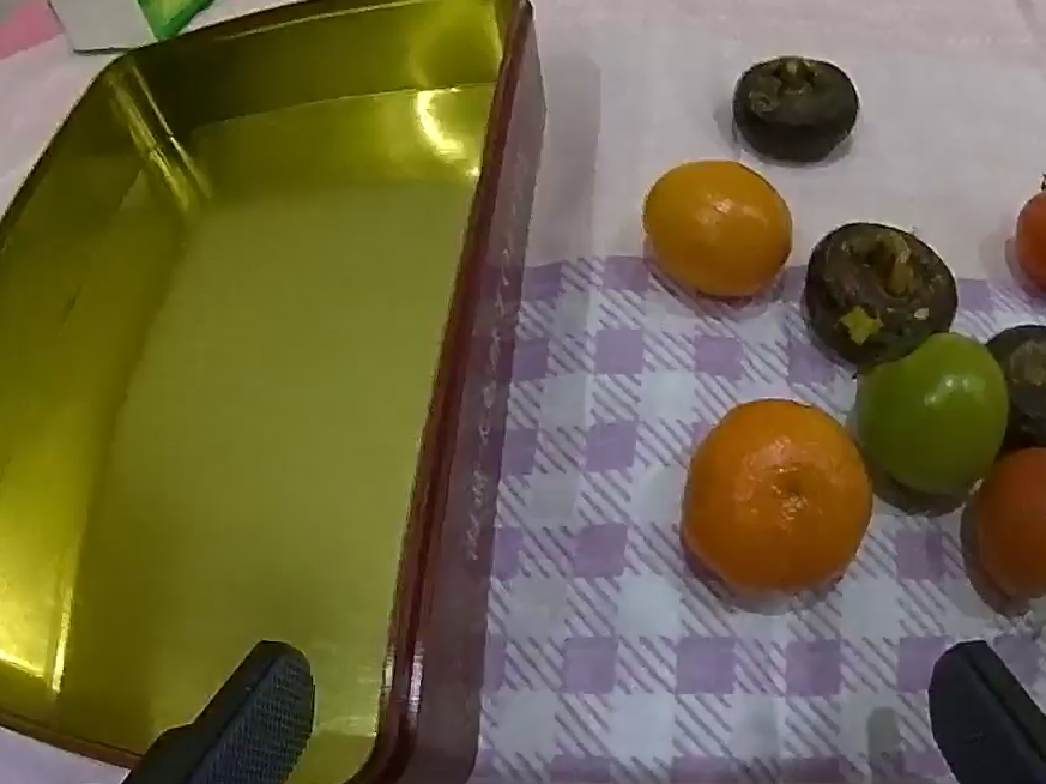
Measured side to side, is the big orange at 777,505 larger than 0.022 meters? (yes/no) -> Yes.
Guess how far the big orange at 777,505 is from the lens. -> 0.141 meters.
